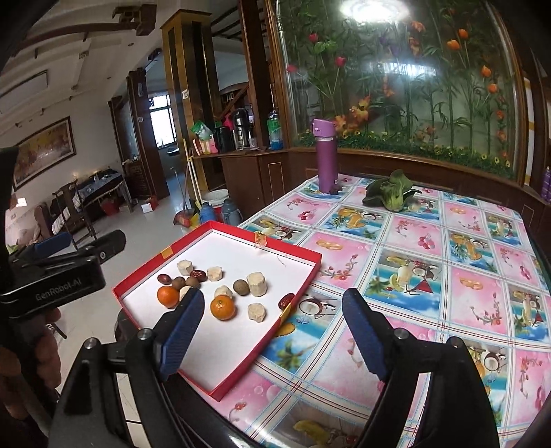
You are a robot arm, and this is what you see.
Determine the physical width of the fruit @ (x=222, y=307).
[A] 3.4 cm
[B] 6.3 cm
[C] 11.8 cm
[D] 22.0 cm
A
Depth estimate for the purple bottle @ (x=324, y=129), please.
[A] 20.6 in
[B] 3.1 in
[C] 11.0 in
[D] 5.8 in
A
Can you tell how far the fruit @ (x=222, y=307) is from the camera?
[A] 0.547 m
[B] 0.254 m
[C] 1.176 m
B
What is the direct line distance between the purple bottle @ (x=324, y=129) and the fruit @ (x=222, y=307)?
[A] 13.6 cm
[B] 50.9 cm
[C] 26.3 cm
B
